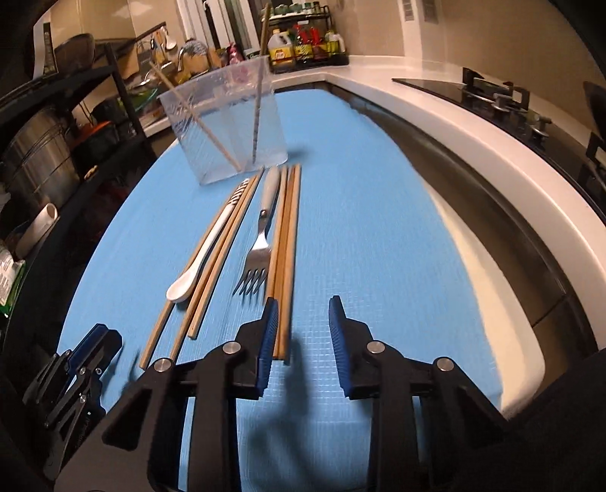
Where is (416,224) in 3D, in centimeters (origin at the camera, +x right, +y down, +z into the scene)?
(10.2, -2.0, 19.1)

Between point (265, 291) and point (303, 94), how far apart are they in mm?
634

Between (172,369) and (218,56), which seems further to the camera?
(218,56)

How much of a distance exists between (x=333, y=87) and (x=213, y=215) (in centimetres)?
74.1

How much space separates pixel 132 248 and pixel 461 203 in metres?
0.419

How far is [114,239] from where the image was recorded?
28.1 centimetres

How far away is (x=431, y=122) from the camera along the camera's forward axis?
258 millimetres

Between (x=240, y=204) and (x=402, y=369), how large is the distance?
234 millimetres

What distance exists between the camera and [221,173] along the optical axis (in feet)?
1.024

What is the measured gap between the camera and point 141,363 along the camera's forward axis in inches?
5.48

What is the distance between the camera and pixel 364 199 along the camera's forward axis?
226 mm

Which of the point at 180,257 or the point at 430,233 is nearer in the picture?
the point at 430,233

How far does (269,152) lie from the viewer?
0.301 m

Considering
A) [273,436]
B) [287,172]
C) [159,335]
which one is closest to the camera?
[273,436]

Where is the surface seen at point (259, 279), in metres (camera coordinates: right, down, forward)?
(-0.035, 0.026, 0.182)

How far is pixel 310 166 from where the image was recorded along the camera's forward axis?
29.0 centimetres

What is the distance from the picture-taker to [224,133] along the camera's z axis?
0.892ft

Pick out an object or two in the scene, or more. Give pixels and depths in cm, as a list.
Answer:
- fork [260, 250]: 20.2 cm
